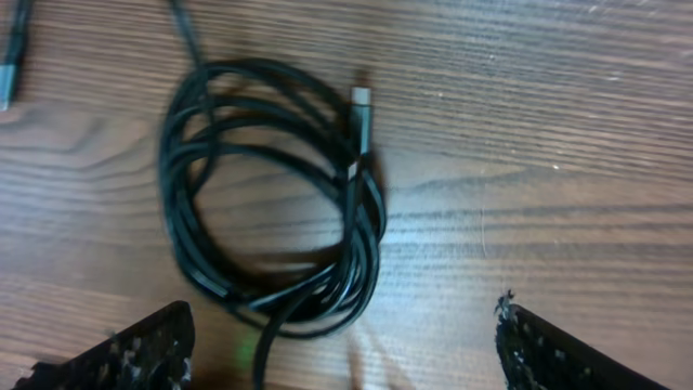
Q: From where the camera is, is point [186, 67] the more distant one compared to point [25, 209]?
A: no
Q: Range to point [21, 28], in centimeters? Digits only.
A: 16.4
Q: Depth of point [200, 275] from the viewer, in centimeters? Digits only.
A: 20.4
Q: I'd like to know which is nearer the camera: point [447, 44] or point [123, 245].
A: point [447, 44]
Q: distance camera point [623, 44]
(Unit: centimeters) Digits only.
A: 13.7
